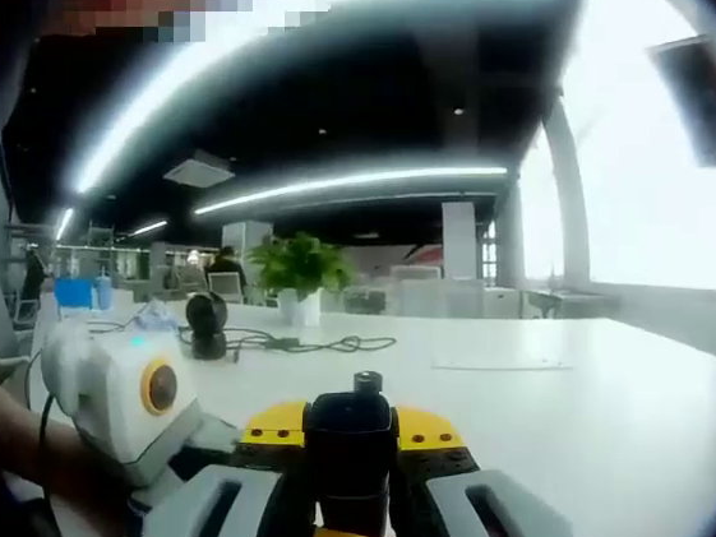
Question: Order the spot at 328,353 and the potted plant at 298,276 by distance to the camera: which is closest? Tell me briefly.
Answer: Going with the spot at 328,353.

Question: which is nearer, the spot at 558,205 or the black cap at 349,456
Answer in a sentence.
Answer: The black cap at 349,456 sits closer.

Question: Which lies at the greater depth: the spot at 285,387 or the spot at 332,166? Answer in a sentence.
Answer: The spot at 332,166 lies farther out.

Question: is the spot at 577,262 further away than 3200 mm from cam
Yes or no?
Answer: no

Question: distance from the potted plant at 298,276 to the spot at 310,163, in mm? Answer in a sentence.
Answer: It's about 3482 mm.

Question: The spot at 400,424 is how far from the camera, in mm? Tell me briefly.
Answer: 86 mm.

